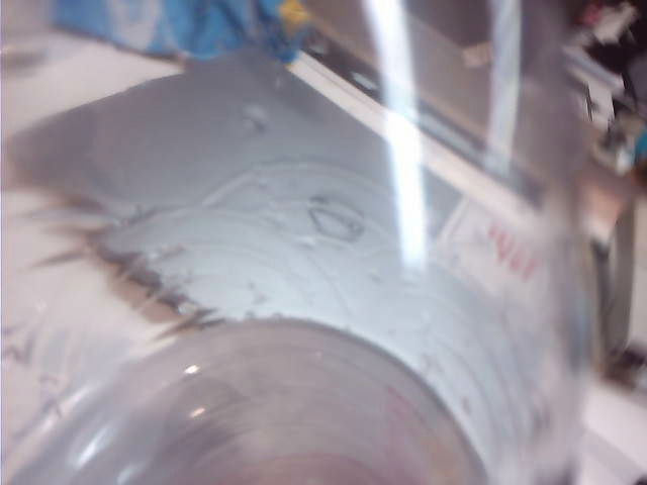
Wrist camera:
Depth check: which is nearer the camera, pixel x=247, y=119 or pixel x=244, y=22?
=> pixel x=247, y=119
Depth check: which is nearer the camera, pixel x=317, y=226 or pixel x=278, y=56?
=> pixel x=317, y=226
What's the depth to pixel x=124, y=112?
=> 11.3 in
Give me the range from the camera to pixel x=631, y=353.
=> 11.7 in
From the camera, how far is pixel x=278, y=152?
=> 12.3 in
